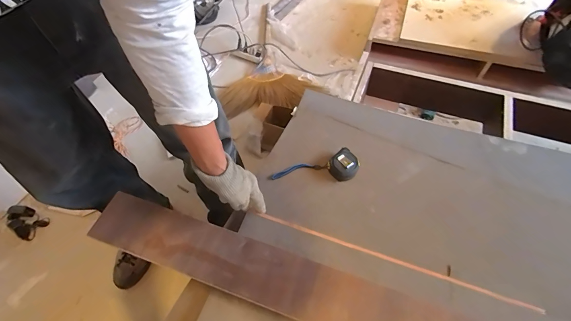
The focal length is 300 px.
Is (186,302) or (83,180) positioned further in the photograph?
(83,180)

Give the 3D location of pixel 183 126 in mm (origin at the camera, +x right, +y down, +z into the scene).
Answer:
(-148, -49, 429)

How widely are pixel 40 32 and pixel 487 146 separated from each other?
2.821ft

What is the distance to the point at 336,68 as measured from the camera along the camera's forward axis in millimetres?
1344

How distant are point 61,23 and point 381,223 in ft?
1.997

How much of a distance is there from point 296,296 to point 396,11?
4.309 ft

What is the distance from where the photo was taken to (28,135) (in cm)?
46.3

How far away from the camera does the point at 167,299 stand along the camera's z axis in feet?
2.769

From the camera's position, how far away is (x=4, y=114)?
0.429 m

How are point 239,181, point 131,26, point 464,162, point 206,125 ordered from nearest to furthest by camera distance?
point 131,26 < point 206,125 < point 239,181 < point 464,162

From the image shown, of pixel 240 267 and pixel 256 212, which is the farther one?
pixel 256 212

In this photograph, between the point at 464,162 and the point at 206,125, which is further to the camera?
the point at 464,162

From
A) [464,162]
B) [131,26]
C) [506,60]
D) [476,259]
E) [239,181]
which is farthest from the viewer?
[506,60]

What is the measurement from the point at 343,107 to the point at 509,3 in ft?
3.397

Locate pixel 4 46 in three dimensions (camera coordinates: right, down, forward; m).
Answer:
(-0.357, -0.144, 0.374)

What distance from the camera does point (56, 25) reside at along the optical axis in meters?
0.374

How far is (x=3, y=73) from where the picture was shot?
1.289 ft

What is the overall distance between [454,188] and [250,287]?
48.7 cm

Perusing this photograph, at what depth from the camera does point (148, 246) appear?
1.811ft

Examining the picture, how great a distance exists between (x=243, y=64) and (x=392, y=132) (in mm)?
878

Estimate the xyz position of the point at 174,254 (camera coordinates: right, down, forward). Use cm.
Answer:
(-20.6, 17.4, 54.6)

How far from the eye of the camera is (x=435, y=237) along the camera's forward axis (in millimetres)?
589

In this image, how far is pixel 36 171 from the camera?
52.4 cm
